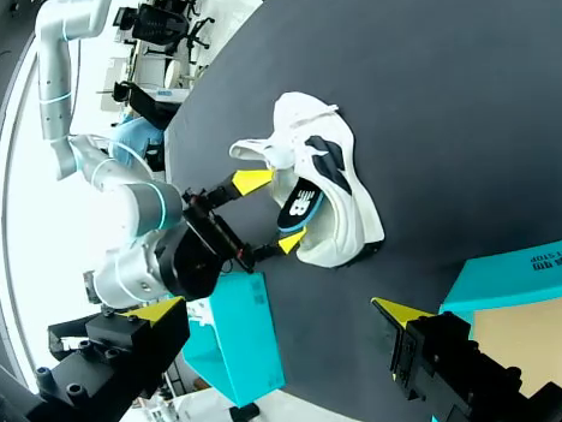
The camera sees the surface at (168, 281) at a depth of 24.3 centimeters.
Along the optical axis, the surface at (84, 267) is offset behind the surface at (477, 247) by 206.5 centimeters.
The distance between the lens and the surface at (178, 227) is 30.2 centimeters.
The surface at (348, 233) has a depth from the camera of 30.4 centimeters.
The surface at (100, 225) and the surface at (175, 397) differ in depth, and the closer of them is the surface at (175, 397).
